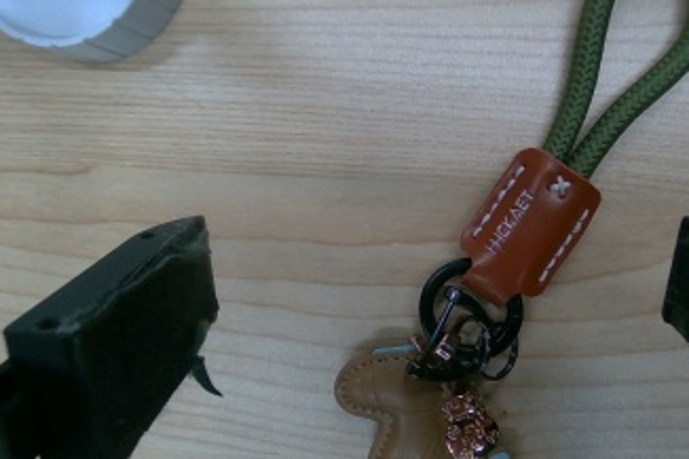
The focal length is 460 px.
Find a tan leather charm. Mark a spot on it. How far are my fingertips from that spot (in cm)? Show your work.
Where the fingertips would meet: pixel (436, 231), depth ≈ 11.2 cm
Tan leather charm: pixel (520, 235), depth ≈ 11.4 cm
Ahead = object depth - fingertip depth = 11.4 - 11.2 = 0.2 cm
Right of the fingertips ≈ 2.1 cm
Down from the fingertips ≈ 0.1 cm
Distance = √(ahead² + right² + down²) = √(0.2² + 2.1² + 0.1²) = 2.1 cm
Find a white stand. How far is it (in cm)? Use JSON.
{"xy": [91, 13], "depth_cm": 12.0}
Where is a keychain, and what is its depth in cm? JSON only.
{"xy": [408, 386], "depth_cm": 12.5}
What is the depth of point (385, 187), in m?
0.129
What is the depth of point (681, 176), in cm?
12.0
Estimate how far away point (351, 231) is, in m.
0.131
